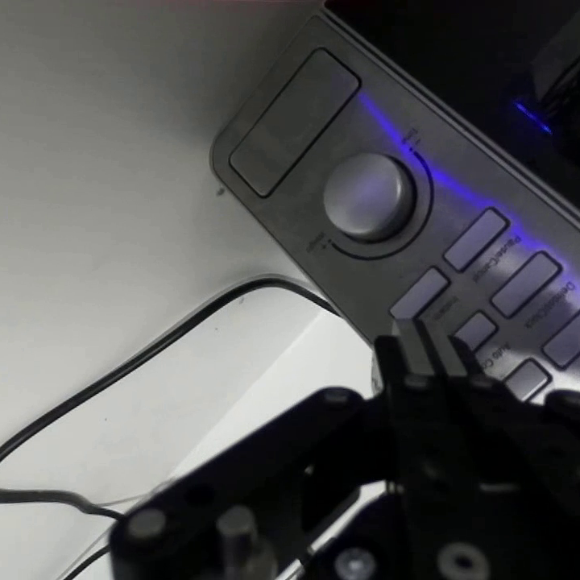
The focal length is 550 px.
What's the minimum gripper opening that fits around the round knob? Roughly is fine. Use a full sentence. The round knob is approximately 0.03 metres in width.
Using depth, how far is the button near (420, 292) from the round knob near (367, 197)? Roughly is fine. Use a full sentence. The 3D distance between the button and the round knob comes to 0.04 metres.
